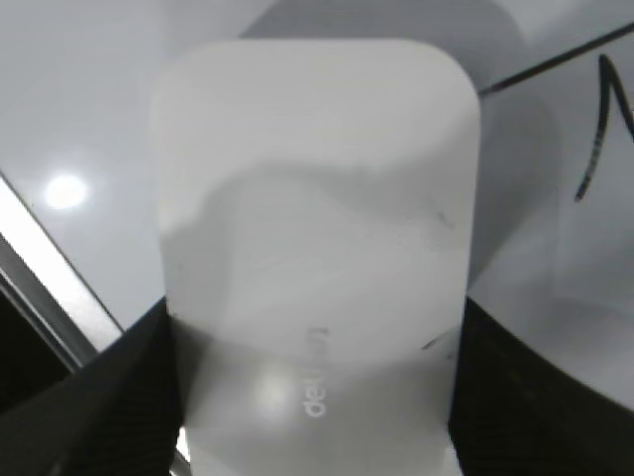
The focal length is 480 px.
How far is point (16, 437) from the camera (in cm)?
6.4
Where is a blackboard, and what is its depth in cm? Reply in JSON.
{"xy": [88, 108], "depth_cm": 12.5}
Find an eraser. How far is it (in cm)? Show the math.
Location: (318, 218)
Opposite edges: (162, 257), (469, 257)
Span in pixels = 469 − 162 = 307 px
Actual span ≈ 5.9 cm
Depth = focal length × actual span / span in pixels = 480 × 5.9 / 307 = 9.2 cm
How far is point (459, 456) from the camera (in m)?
0.101
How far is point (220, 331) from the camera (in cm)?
9.7
